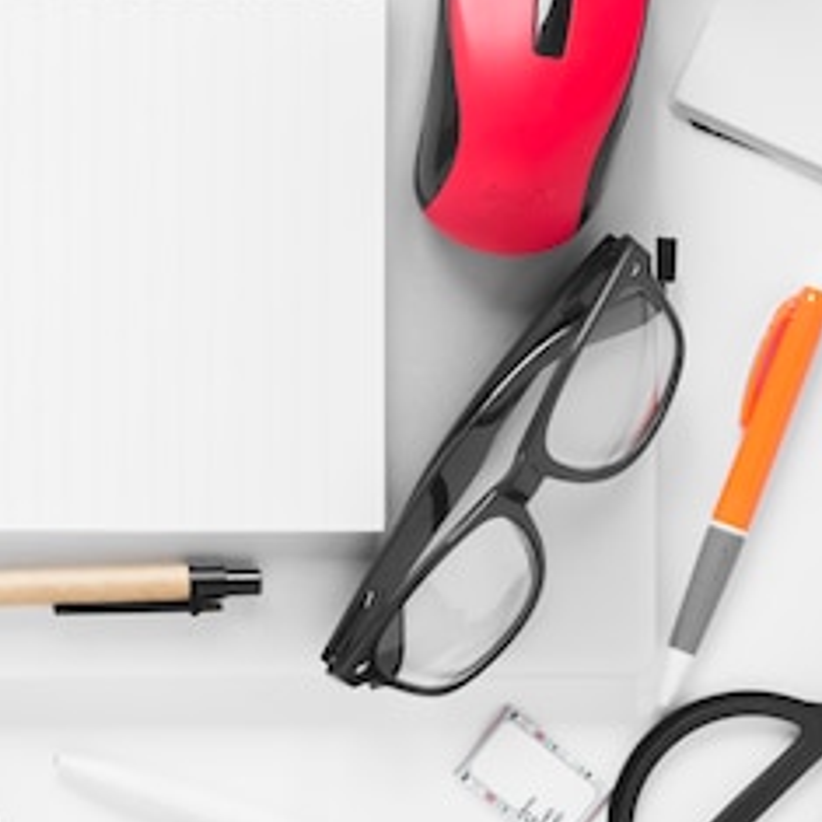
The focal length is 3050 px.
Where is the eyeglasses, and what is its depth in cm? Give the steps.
Location: (491, 522)
Endpoints: (376, 683), (652, 260)
Apparent size = sqrt((652 - 376)**2 + (683 - 260)**2) = 505 px
Real size ~ 14.1 cm
Depth = focal length * real size / apparent size = 3050 * 14.1 / 505 = 85.2 cm
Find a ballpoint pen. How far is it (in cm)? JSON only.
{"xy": [26, 589], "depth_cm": 85.1}
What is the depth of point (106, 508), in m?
0.848
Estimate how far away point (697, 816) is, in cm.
89.0
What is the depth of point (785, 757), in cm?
88.5
